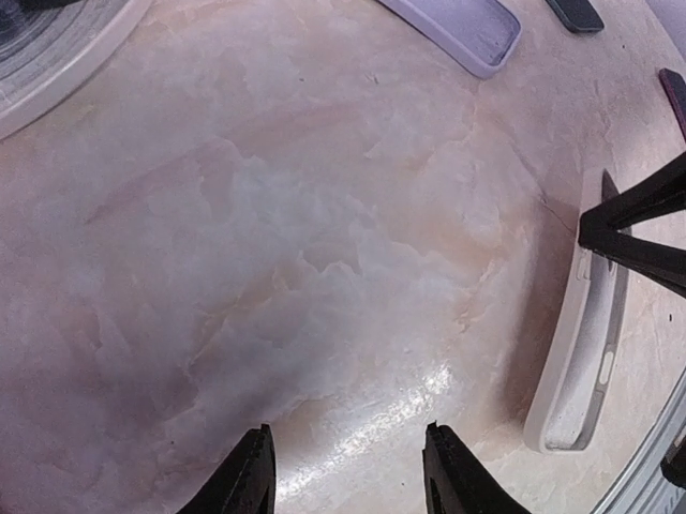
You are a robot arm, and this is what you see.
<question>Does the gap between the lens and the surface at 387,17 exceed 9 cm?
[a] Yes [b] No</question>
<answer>[a]</answer>
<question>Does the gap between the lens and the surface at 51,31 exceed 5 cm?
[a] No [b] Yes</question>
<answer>[b]</answer>
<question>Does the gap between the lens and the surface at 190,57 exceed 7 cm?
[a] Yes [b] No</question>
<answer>[a]</answer>
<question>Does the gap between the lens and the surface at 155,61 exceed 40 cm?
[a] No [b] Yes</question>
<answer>[a]</answer>
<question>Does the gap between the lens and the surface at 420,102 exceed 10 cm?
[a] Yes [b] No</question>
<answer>[a]</answer>
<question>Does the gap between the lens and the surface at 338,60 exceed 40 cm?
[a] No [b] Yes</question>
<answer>[a]</answer>
